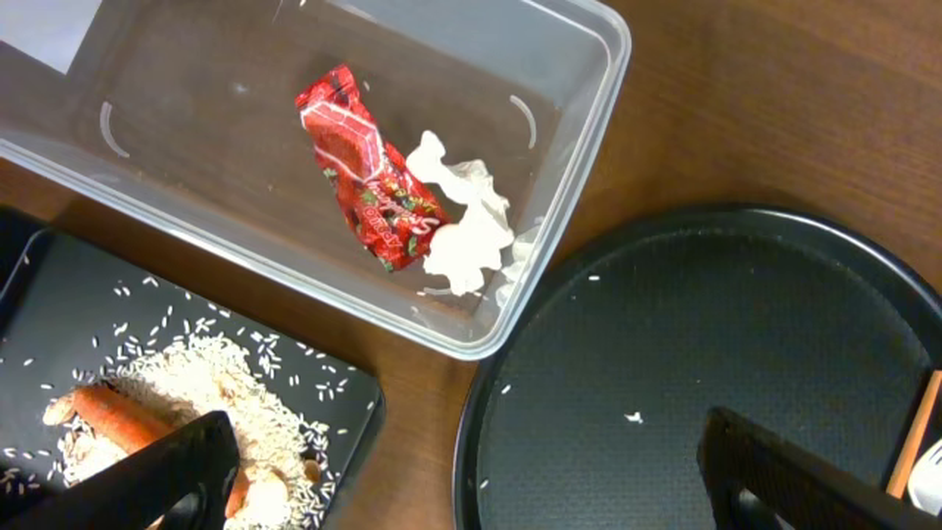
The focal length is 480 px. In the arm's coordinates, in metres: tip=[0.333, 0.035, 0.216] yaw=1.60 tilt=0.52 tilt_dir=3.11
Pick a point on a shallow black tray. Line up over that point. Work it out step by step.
Shallow black tray: at (738, 308)
Spot straight below the gripper: (459, 356)
Offset right in the picture: about 0.192 m
Offset up in the picture: about 0.022 m
Picture right, in the arm's axes = (cos(yaw), sin(yaw)) = (cos(1.60), sin(1.60)) = (-0.029, 1.000)
Picture up, in the arm's axes = (-sin(yaw), cos(yaw)) = (-1.000, -0.029)
Move = offset right * picture right + offset up * picture up = 0.192 * (-0.029, 1.000) + 0.022 * (-1.000, -0.029) = (-0.028, 0.191) m
New position = tip + move = (0.333, 0.035) + (-0.028, 0.191) = (0.305, 0.226) m
Distance to move = sqrt((-0.028)^2 + 0.191^2) = 0.193 m
Lined up to begin with (within 0.02 m)? 0.193 >= 0.02, so no
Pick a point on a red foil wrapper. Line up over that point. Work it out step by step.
Red foil wrapper: at (390, 208)
Spot straight below the gripper: (459, 356)
Offset right in the picture: about -0.045 m
Offset up in the picture: about 0.084 m
Picture right, in the arm's axes = (cos(yaw), sin(yaw)) = (cos(1.60), sin(1.60)) = (-0.029, 1.000)
Picture up, in the arm's axes = (-sin(yaw), cos(yaw)) = (-1.000, -0.029)
Move = offset right * picture right + offset up * picture up = -0.045 * (-0.029, 1.000) + 0.084 * (-1.000, -0.029) = (-0.083, -0.047) m
New position = tip + move = (0.333, 0.035) + (-0.083, -0.047) = (0.250, -0.012) m
Distance to move = sqrt((-0.083)^2 + (-0.047)^2) = 0.095 m
Lined up to begin with (within 0.02 m)? 0.095 >= 0.02, so no
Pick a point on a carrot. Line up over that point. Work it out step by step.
Carrot: at (115, 417)
Spot straight below the gripper: (459, 356)
Offset right in the picture: about -0.209 m
Offset up in the picture: about -0.049 m
Picture right, in the arm's axes = (cos(yaw), sin(yaw)) = (cos(1.60), sin(1.60)) = (-0.029, 1.000)
Picture up, in the arm's axes = (-sin(yaw), cos(yaw)) = (-1.000, -0.029)
Move = offset right * picture right + offset up * picture up = -0.209 * (-0.029, 1.000) + (-0.049) * (-1.000, -0.029) = (0.055, -0.208) m
New position = tip + move = (0.333, 0.035) + (0.055, -0.208) = (0.388, -0.173) m
Distance to move = sqrt(0.055^2 + (-0.208)^2) = 0.215 m
Lined up to begin with (within 0.02 m)? 0.215 >= 0.02, so no
